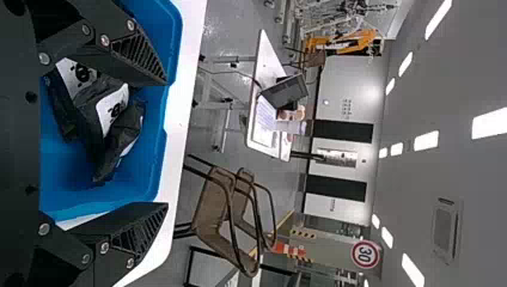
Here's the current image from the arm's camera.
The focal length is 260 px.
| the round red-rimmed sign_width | 0.45m. |
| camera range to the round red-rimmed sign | 4.44m. |
